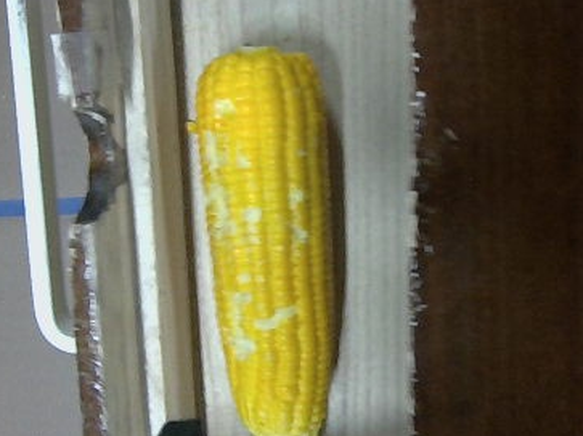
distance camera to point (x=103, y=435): 28 cm
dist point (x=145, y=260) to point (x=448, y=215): 13 cm
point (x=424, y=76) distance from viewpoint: 22 cm
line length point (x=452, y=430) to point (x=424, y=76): 11 cm
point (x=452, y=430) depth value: 24 cm
